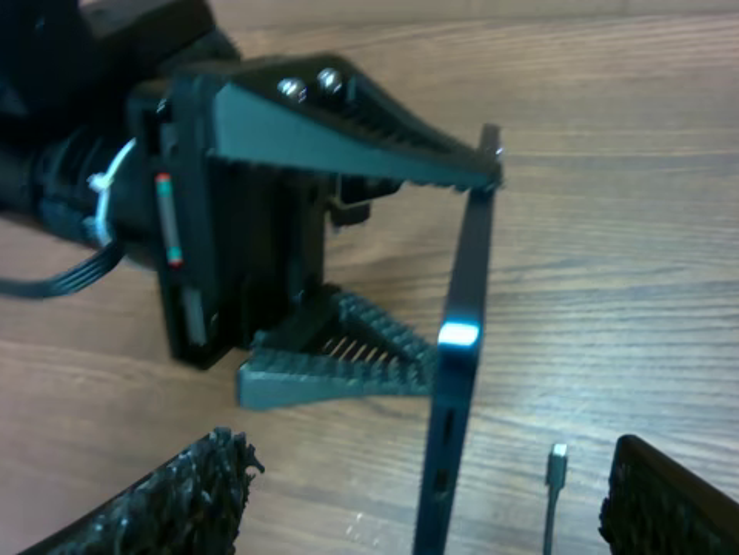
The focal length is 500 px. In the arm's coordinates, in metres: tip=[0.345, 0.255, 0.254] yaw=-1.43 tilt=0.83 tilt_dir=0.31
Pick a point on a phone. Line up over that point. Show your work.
Phone: pixel (461, 355)
Where the gripper would land: (434, 459)
Offset right in the picture ≈ 0.007 m
Offset up in the picture ≈ 0.016 m
Picture right, in the arm's axes = (cos(yaw), sin(yaw)) = (cos(-1.43), sin(-1.43)) = (0.140, -0.990)
Picture up, in the arm's axes = (-sin(yaw), cos(yaw)) = (0.990, 0.140)
Move = offset right · picture right + offset up · picture up = 0.007 · (0.140, -0.990) + 0.016 · (0.990, 0.140) = (0.017, -0.005) m
New position = tip + move = (0.345, 0.255) + (0.017, -0.005) = (0.362, 0.250) m
Distance to move = √(0.017² + (-0.005)²) = 0.018 m
Lined up before moving (within 0.02 m)? 0.018 < 0.02, so yes
